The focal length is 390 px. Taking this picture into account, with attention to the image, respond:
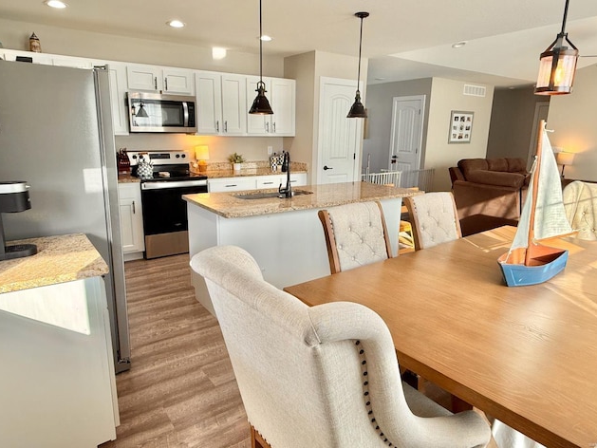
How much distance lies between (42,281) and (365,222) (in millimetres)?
1526

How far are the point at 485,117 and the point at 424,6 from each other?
637 centimetres

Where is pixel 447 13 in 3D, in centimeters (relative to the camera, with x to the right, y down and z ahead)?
(129, -182, 338)

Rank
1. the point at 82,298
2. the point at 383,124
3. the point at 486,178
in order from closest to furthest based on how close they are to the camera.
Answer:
the point at 82,298 < the point at 486,178 < the point at 383,124

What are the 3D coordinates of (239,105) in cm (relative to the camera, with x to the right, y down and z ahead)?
(-75, -151, 500)

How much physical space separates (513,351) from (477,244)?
49.8 inches

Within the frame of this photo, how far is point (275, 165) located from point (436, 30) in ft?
8.63

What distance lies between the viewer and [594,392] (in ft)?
3.23

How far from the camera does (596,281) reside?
1.76 m

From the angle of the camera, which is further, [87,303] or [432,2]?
[432,2]

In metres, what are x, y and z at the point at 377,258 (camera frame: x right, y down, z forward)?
(0.44, 0.19, 2.18)

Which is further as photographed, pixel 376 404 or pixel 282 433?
pixel 282 433

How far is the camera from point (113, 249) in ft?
7.14

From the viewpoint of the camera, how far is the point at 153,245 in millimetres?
4428

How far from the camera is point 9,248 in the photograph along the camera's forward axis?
1751 millimetres

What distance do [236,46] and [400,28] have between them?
2.07 m

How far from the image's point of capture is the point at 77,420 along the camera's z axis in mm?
1683

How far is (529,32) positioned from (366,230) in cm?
514

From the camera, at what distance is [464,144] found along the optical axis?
8425 mm

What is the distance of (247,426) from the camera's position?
1927 millimetres

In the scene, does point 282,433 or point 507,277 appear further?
point 507,277

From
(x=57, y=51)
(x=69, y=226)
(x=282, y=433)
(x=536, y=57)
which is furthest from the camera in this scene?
(x=536, y=57)

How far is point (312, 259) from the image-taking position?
333 cm
